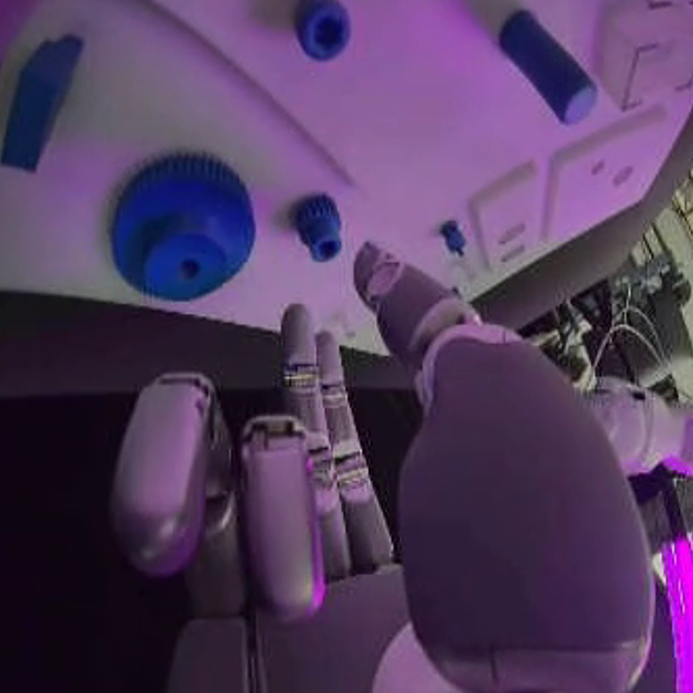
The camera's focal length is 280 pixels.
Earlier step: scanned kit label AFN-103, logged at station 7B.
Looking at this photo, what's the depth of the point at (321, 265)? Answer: It's about 19.0 cm away.
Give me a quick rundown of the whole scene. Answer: A robot hand with jointed fingers reaches toward a pale board holding several blue parts, including a big toothed gear, a smaller one and a cylinder. The board has recessed shapes along one side, and everything is under purple-tinted light. Cables and other equipment are visible in the background on the right.
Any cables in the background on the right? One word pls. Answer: Yes
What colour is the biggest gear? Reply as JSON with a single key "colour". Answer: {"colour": "blue"}
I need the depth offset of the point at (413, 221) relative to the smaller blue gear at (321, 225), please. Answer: The point at (413, 221) sits 4.3 cm further back.
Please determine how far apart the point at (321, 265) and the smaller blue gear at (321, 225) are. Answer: 5.0 cm or so.
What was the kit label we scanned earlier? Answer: Kit label AFN-103
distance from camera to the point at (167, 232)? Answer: The point at (167, 232) sits about 9.5 cm away.
